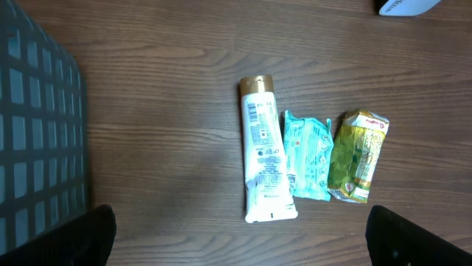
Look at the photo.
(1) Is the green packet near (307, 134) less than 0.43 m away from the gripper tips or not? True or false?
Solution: true
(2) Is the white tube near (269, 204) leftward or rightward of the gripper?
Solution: right
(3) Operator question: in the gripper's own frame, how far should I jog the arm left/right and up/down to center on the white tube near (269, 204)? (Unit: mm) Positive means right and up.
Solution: 47, -171
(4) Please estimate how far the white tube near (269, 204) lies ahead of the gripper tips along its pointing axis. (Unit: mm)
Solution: 195
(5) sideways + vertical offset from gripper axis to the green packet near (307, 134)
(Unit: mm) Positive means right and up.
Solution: 106, -88
